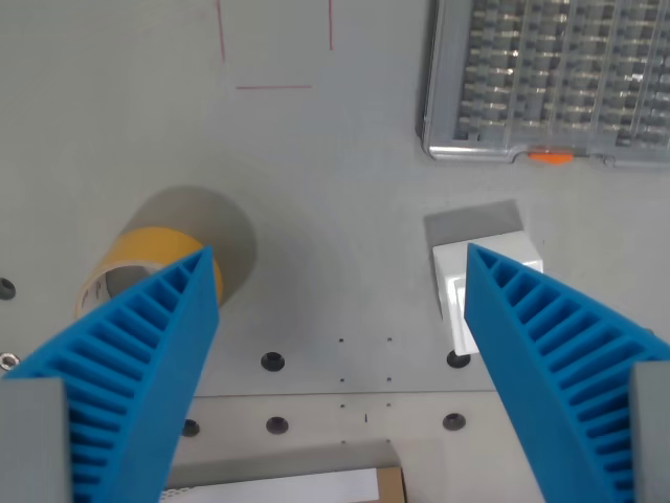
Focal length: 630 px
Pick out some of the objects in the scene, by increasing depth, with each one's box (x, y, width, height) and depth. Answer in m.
1. clear plastic organizer case: [422, 0, 248, 166]; 0.372 m
2. yellow tape roll: [75, 227, 148, 92]; 0.398 m
3. white box: [433, 232, 110, 123]; 0.416 m
4. metal nut: [0, 353, 20, 18]; 0.474 m

